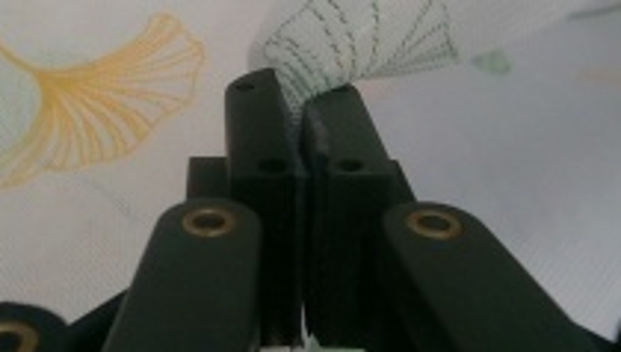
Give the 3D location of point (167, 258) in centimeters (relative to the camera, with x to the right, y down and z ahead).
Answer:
(-1.6, 0.9, 7.0)

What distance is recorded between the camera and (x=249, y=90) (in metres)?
0.106

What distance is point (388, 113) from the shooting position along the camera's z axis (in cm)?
17.8

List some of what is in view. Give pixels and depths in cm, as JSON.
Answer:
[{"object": "cloth", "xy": [60, 84], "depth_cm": 16.8}]

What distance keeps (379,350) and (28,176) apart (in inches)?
4.65

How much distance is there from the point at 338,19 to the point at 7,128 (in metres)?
0.096

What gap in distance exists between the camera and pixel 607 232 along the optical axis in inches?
6.92

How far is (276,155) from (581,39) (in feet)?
0.492

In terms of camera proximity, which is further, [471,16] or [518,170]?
[518,170]

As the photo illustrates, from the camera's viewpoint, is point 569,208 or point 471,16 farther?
point 569,208

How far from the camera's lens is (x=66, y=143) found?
6.56 inches

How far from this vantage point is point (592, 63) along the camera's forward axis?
0.200 meters

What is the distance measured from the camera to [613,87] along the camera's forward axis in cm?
19.7

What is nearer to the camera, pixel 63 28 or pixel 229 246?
pixel 229 246

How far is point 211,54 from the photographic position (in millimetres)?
180

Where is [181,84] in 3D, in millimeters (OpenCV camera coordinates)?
(-36, -26, 175)

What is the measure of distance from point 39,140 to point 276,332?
0.106 m

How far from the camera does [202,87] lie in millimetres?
176
